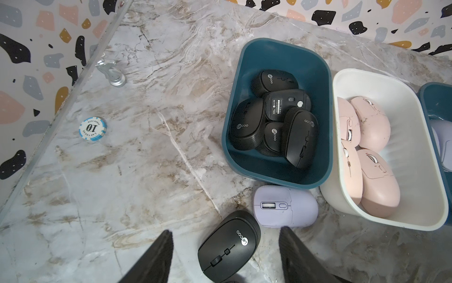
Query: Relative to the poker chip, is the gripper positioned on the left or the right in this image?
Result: right
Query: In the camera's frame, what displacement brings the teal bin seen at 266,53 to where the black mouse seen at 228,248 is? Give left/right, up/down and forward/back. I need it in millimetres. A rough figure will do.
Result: 76 millimetres left, 297 millimetres down, 90 millimetres back
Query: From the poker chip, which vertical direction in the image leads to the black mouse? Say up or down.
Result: down
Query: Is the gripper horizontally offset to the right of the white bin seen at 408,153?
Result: no
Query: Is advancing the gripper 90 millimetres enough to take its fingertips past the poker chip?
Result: no
